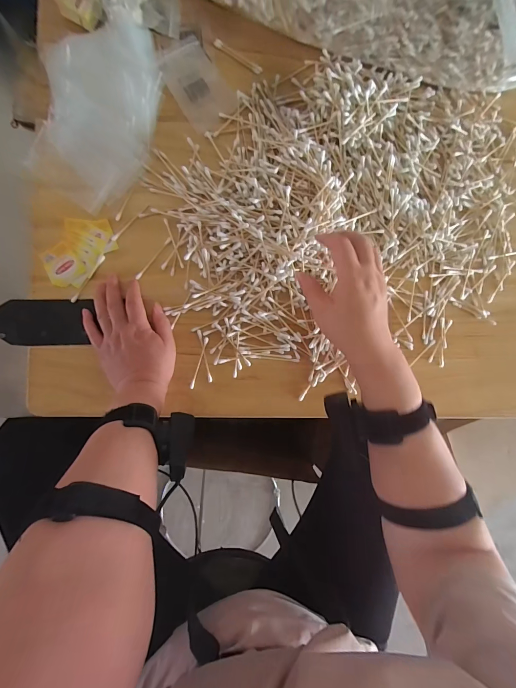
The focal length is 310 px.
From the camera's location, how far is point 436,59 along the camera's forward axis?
16.95 inches

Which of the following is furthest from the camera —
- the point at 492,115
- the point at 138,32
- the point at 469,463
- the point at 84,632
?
the point at 469,463

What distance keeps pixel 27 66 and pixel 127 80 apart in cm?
18.4

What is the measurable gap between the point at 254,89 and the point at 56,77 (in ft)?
0.823

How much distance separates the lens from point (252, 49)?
0.448 metres

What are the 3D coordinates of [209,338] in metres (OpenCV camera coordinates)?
(-0.066, -0.008, 0.434)

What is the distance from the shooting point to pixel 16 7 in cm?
42.6

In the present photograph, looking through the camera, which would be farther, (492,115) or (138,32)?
(492,115)

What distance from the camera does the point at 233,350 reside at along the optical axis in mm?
440

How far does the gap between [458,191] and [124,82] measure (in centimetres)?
47.7

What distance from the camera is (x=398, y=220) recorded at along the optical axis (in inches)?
17.66

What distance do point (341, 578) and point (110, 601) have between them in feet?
1.421

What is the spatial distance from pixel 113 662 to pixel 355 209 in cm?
50.1

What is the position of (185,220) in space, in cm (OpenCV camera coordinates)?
(-9.7, -16.5, 42.1)

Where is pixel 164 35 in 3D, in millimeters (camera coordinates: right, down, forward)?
(-123, -408, 416)

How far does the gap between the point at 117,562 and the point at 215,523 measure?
82.5 centimetres

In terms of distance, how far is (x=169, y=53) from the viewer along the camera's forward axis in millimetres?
419

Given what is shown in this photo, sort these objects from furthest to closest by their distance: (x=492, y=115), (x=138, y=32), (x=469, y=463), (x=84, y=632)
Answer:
(x=469, y=463), (x=492, y=115), (x=138, y=32), (x=84, y=632)

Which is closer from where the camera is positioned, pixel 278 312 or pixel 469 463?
pixel 278 312

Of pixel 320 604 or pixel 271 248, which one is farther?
pixel 320 604

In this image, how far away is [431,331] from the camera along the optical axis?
471mm

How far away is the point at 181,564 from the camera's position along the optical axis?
0.495m

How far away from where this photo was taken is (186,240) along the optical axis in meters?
0.423
